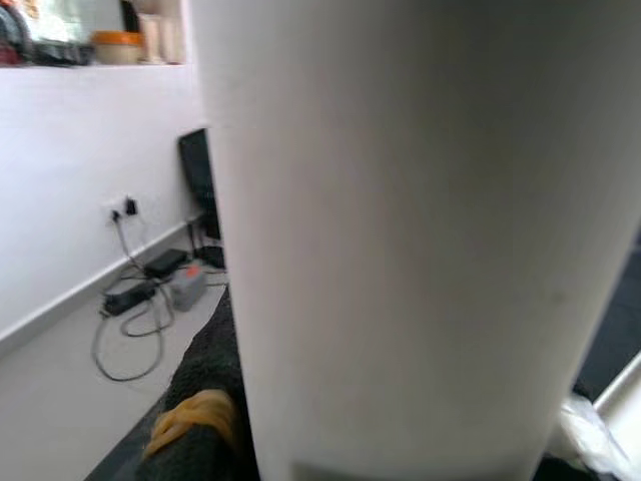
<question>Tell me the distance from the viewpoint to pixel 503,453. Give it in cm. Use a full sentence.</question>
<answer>The range from the camera to pixel 503,453 is 6.2 centimetres.</answer>
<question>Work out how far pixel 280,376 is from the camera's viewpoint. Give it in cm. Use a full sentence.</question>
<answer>Pixel 280,376 is at a depth of 6.1 centimetres.</answer>
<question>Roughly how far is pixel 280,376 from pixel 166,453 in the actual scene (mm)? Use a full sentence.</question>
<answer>The segment joining pixel 280,376 and pixel 166,453 has a length of 21 millimetres.</answer>
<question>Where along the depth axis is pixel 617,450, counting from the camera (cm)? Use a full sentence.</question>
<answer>The z-distance from the camera to pixel 617,450 is 6.2 centimetres.</answer>
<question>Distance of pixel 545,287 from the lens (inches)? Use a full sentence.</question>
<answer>The distance from the camera to pixel 545,287 is 2.0 inches.</answer>
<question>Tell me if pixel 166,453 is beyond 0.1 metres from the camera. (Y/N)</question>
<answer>N</answer>
